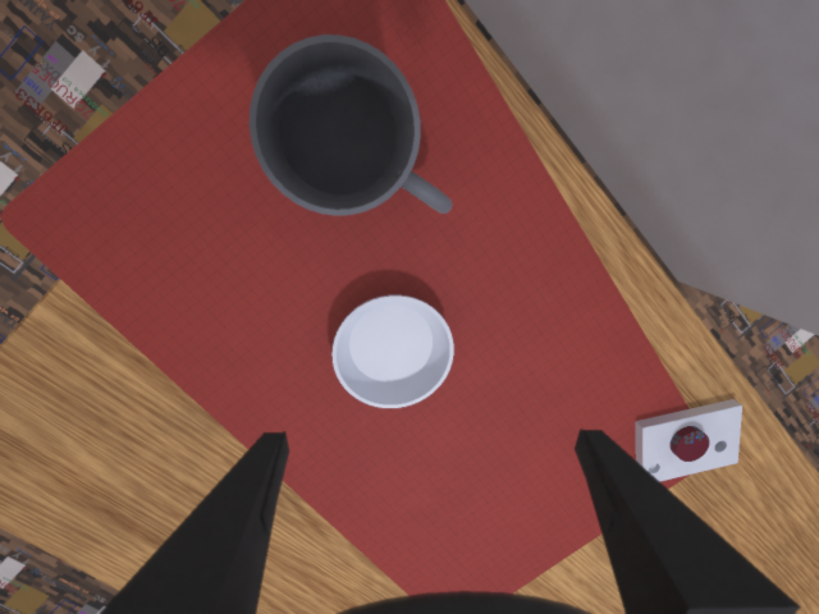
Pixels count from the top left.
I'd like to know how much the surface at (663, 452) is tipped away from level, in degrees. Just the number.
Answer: 1
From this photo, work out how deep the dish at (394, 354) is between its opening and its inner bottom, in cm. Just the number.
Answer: 1.9
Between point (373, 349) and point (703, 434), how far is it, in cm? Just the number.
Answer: 29.2
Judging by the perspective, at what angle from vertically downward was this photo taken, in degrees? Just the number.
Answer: 20
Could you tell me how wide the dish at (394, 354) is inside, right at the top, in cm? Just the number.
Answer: 8.2
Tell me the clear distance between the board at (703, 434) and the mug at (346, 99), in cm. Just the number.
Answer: 26.7
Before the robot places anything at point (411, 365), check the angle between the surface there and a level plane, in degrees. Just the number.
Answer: 0
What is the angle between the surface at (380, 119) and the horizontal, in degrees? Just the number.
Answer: 0
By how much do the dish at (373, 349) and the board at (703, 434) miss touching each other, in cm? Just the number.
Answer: 18.7
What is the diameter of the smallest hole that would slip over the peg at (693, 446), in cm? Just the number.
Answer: 3.1
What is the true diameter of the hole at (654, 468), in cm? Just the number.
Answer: 1.1
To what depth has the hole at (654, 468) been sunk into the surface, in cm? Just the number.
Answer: 0.5
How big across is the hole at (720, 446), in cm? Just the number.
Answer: 1.2
